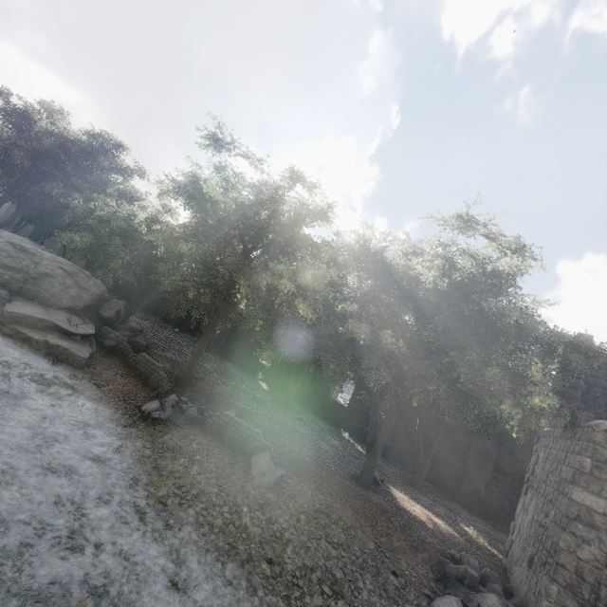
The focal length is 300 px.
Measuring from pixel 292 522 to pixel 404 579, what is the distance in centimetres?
356

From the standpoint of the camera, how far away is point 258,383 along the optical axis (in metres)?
25.3

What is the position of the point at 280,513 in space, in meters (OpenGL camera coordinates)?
(-0.71, -6.45, -9.32)

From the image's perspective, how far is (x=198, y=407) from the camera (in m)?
13.6

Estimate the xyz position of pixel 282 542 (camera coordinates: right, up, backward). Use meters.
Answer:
(-0.59, -6.57, -8.32)

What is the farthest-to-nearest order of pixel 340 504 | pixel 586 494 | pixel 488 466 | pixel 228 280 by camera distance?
pixel 488 466, pixel 228 280, pixel 340 504, pixel 586 494

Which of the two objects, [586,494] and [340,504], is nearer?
[586,494]

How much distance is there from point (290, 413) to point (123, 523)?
44.8ft

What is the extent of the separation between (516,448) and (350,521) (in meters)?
16.0

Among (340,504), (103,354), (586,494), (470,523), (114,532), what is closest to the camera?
(114,532)

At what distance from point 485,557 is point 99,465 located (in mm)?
14434

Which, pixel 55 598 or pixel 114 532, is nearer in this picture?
pixel 55 598

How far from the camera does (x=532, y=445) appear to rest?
64.7 ft

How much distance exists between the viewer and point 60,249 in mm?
38625

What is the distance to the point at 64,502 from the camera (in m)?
7.07

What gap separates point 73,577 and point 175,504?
2.69 m

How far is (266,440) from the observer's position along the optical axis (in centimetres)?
1283

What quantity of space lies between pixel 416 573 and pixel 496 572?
14.6 ft

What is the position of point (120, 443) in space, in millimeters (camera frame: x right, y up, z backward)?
(-5814, -4455, -9664)

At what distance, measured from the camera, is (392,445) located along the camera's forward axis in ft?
74.2

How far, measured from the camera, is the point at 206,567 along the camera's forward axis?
688cm

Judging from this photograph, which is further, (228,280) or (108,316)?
(108,316)

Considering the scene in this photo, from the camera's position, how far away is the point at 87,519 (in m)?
6.87
